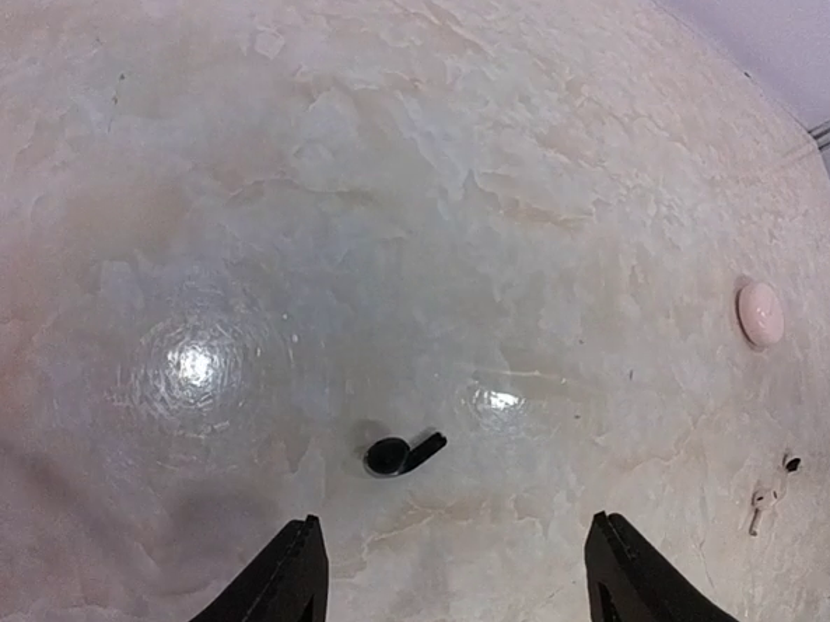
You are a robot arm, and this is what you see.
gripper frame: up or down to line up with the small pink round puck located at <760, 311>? Down.
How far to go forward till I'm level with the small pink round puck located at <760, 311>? Approximately 21 centimeters.
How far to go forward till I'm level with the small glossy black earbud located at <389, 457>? Approximately 6 centimeters.
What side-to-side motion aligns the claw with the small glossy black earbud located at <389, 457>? Left by 2 centimeters.
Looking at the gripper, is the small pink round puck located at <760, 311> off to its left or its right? Right.
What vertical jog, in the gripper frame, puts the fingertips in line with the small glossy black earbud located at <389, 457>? Down by 4 centimeters.
